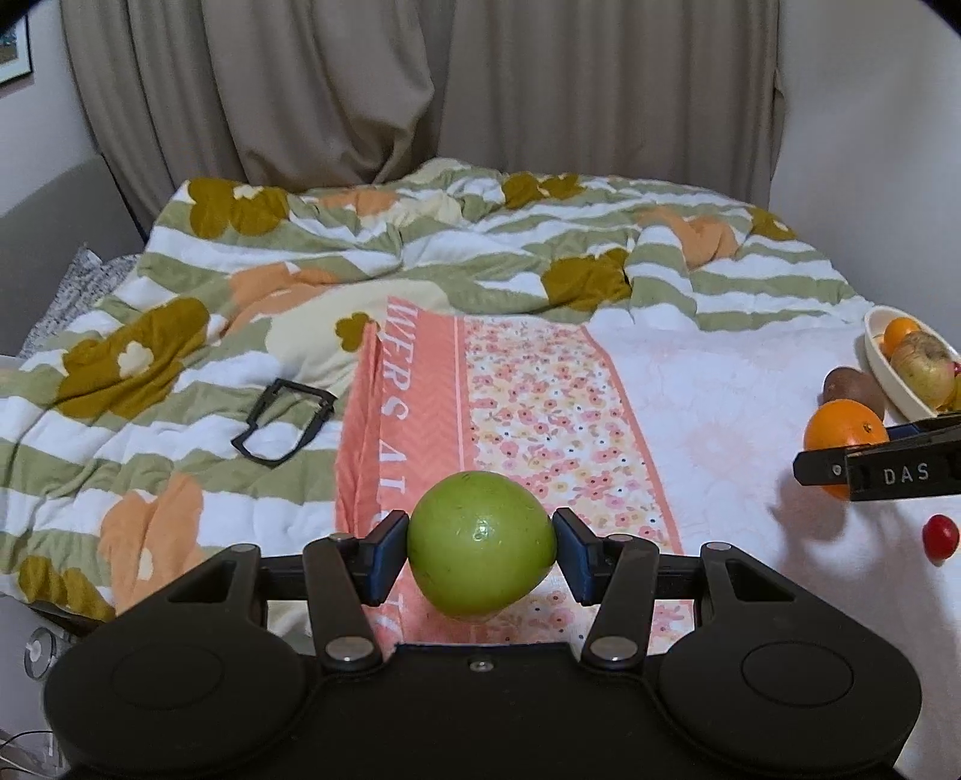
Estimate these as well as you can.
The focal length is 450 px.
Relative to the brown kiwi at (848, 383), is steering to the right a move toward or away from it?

toward

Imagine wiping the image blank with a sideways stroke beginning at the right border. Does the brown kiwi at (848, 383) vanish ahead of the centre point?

yes

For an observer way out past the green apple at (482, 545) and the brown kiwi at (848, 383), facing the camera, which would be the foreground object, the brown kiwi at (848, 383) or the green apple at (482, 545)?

the brown kiwi

